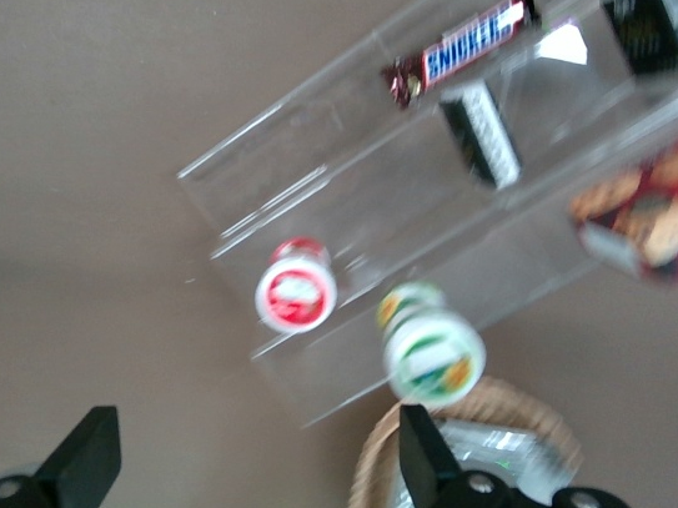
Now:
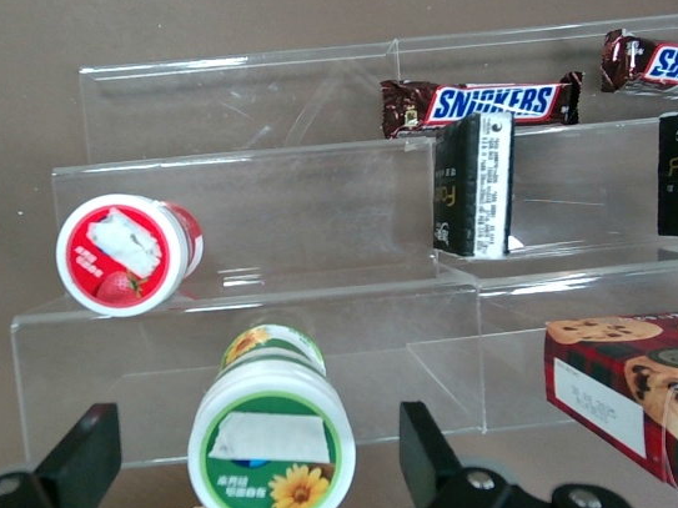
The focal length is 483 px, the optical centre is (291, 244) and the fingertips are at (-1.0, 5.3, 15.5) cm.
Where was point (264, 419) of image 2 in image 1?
[424, 352]
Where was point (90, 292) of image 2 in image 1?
[292, 323]
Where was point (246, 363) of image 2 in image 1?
[400, 326]
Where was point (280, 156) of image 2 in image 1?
[344, 172]
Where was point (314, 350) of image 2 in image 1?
[428, 291]
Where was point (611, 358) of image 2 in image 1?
[605, 224]
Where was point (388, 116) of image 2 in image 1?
[398, 94]
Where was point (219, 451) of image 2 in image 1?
[411, 375]
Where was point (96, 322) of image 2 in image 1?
[299, 334]
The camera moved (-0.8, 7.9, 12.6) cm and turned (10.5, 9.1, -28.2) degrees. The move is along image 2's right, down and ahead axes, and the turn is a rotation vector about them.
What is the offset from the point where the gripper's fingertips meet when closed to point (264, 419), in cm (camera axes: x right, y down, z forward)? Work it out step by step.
Same point in image 1: (424, 352)
Lens distortion: small
With the camera's turn undone = (424, 352) rotated by (-10.5, -9.1, 28.2) degrees = (262, 478)
Disparity in y = 478 - 419 = 59 px
Pixels from centre = 478 - 244 = 234 px
Depth = (focal length * move down - pixels from centre * move ahead) / disparity = (483 * 7.9 - 234 * 12.6) / 59 = (3815.7 - 2948.4) / 59 = 867.3 / 59 = 14.7 cm
Right of the camera = (x - centre x) * depth / focal length = (264 - 291) * 14.7 / 483 = -0.8 cm
Down from the camera = (y - centre y) * depth / focal length = (419 - 244) * 14.7 / 483 = 5.3 cm
From the fingertips = (right, down, depth) - fingertips = (-0.8, 5.3, 14.7) - (-1.0, 5.3, 15.5) = (0.2, 0.0, -0.8) cm
Is that point where the fingertips would close? yes
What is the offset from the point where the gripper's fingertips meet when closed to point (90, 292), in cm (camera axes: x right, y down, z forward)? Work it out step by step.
Same point in image 1: (292, 323)
Lens distortion: small
With the camera's turn undone = (292, 323) rotated by (-10.5, -9.1, 28.2) degrees = (153, 388)
Disparity in y = 388 - 292 = 96 px
Pixels from centre = 388 - 244 = 144 px
Depth = (focal length * move down - pixels from centre * move ahead) / disparity = (483 * 7.9 - 144 * 12.6) / 96 = (3815.7 - 1814.4) / 96 = 2001.3 / 96 = 20.8 cm
Right of the camera = (x - centre x) * depth / focal length = (90 - 291) * 20.8 / 483 = -8.7 cm
Down from the camera = (y - centre y) * depth / focal length = (292 - 244) * 20.8 / 483 = 2.1 cm
From the fingertips = (right, down, depth) - fingertips = (-8.7, 2.1, 20.8) - (-1.0, 5.3, 15.5) = (-7.7, -3.2, 5.3) cm
Is that point where the fingertips would close? no
